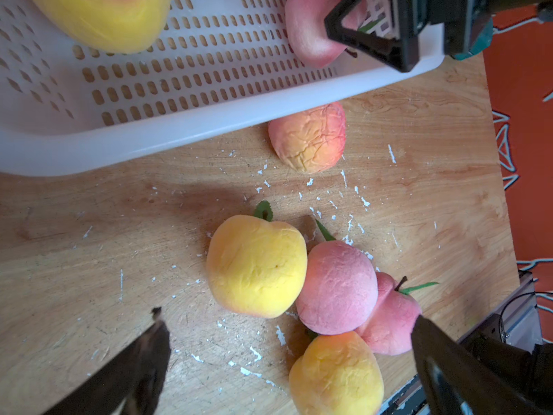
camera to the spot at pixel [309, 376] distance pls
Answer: approx. 0.194m
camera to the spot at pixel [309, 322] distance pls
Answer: approx. 0.200m
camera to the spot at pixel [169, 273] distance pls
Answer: approx. 0.194m
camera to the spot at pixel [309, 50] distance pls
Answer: approx. 0.224m
